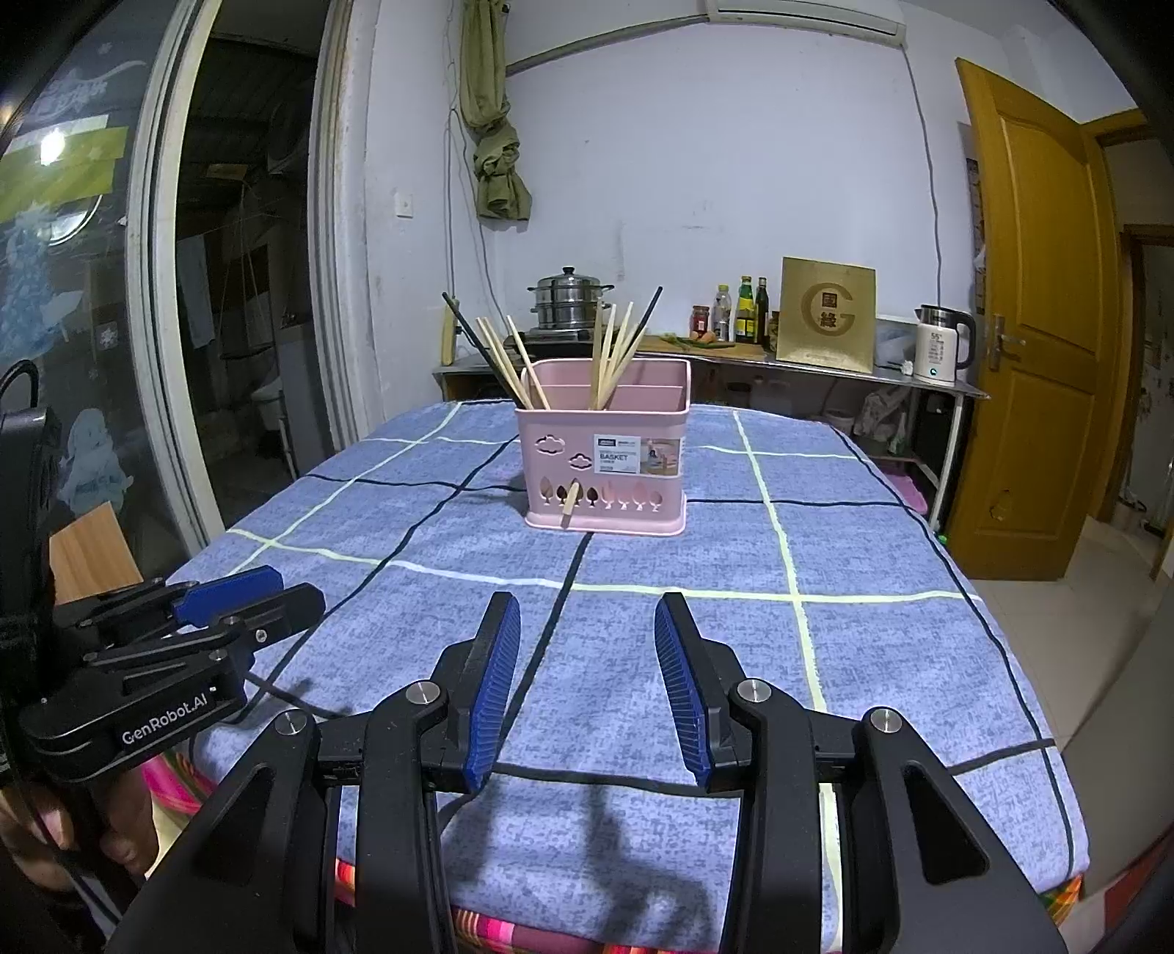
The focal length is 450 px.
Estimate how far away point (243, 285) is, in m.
2.201
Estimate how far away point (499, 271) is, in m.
1.768
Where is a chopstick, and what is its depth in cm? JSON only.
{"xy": [532, 372], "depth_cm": 40.5}
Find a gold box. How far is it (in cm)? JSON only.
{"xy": [829, 303], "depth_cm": 105.5}
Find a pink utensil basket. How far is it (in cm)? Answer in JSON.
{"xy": [621, 452], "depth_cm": 37.2}
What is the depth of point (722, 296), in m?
1.528
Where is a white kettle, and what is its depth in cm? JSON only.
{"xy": [935, 362], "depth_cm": 99.6}
